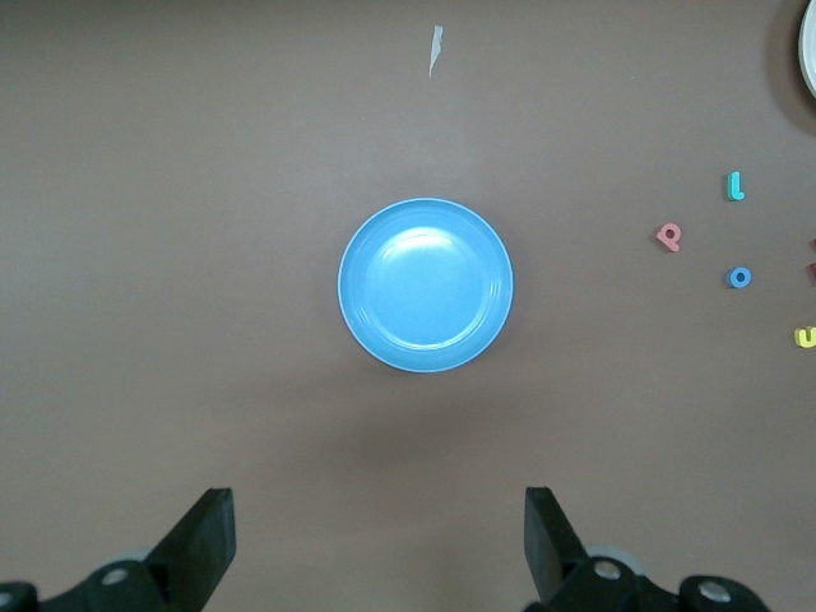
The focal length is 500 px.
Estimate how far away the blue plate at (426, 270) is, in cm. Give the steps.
Actual size ≈ 19.8 cm
Opposite edges: (425, 198), (425, 371)
Apparent size = 371 − 198 = 173 px
Depth = focal length × actual size ÷ apparent size = 500 × 19.8 ÷ 173 = 57.2 cm
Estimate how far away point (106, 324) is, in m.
0.577
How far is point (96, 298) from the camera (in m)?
0.573
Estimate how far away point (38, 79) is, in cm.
53.9
